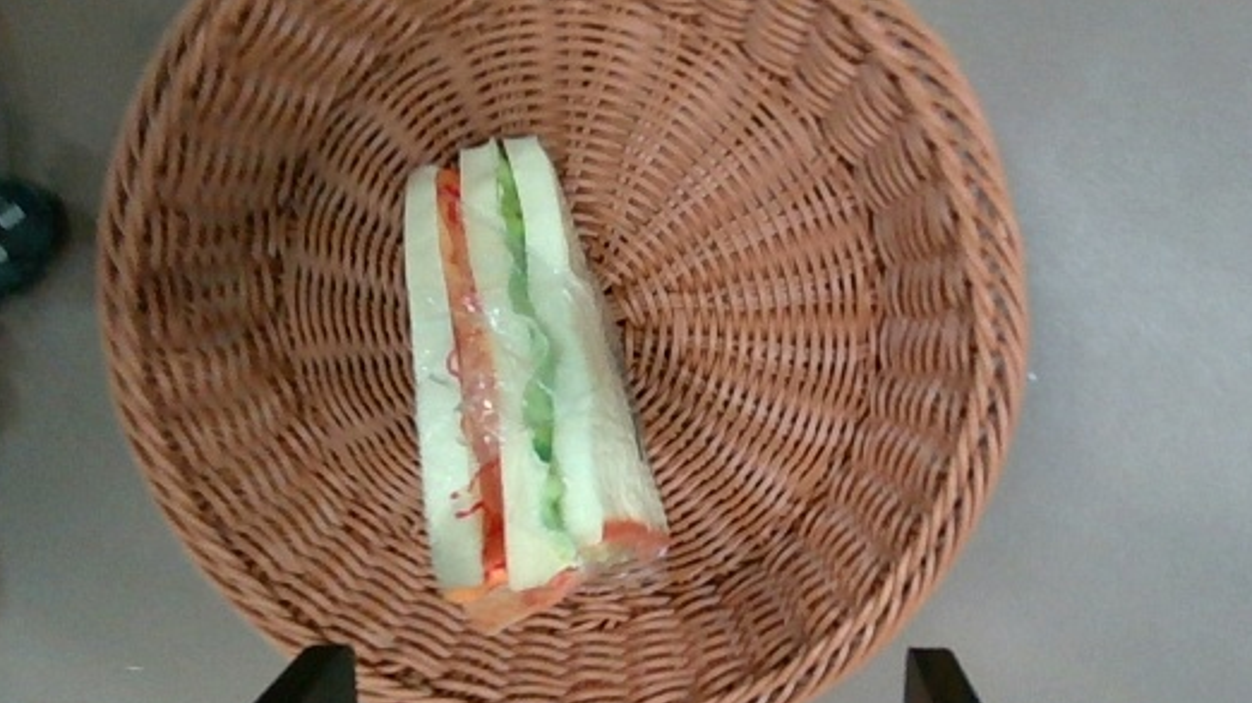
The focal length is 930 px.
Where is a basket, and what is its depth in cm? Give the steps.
Position in the image: (773, 147)
Endpoints: (107, 331), (1020, 263)
Span in the image = √((1020 - 107)² + (331 - 263)²) = 916 px
Actual span ≈ 28.7 cm
Distance from the camera = focal length · actual span / span in the image = 930 · 28.7 / 916 = 29.1 cm
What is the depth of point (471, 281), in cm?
27.1
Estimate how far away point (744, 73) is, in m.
0.309
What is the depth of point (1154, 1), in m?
0.307
